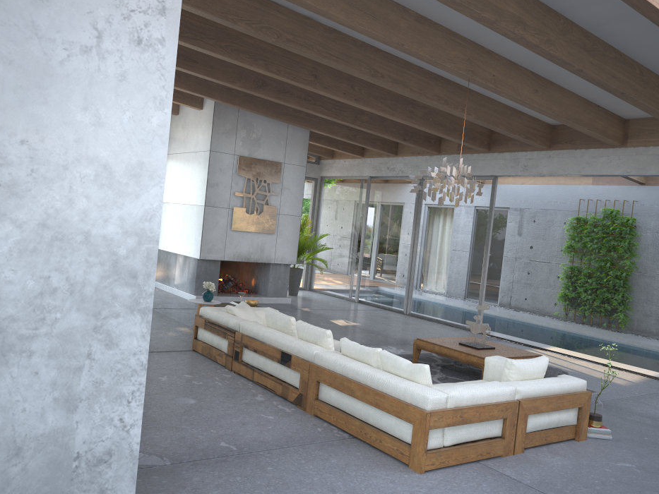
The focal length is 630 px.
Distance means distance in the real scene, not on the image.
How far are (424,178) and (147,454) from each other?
9138 millimetres

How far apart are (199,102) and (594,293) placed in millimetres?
9029

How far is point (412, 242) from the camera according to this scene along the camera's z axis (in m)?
12.4

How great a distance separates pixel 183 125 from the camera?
11948 mm

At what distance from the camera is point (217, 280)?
37.3 feet

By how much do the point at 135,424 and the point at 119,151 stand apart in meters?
0.90

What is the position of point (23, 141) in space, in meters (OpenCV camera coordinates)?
(-0.89, -0.31, 1.80)

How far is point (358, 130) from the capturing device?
12032mm

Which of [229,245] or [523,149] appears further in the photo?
[229,245]

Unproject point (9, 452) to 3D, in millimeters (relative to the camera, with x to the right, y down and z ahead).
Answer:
(-952, 611, 1852)

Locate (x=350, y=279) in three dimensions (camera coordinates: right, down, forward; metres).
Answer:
(0.46, 0.72, 13.75)

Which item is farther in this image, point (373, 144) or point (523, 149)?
point (373, 144)

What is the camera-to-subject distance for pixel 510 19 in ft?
18.0

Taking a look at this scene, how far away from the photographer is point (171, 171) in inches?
483

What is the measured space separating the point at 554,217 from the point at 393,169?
14.5ft

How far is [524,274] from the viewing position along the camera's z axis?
49.7 ft

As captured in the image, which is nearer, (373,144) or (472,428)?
(472,428)

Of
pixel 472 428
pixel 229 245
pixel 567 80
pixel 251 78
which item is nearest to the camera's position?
pixel 472 428

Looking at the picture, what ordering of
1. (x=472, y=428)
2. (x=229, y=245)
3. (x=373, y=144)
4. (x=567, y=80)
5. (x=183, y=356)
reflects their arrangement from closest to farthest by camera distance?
1. (x=472, y=428)
2. (x=183, y=356)
3. (x=567, y=80)
4. (x=229, y=245)
5. (x=373, y=144)

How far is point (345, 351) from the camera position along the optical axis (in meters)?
5.24

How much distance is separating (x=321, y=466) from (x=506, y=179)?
12954 mm

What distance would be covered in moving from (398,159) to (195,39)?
19.7ft

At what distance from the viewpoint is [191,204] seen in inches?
450
